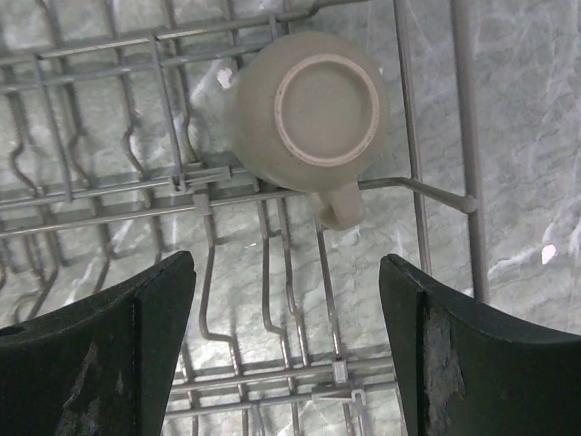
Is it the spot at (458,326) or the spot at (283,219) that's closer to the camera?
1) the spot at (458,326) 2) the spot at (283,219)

1

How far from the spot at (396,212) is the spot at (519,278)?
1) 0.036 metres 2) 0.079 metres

2

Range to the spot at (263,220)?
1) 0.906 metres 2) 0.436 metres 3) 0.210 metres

3

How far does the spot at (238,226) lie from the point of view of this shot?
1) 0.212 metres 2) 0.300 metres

1

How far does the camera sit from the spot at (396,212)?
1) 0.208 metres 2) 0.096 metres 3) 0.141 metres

1

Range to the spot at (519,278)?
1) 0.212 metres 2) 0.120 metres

1

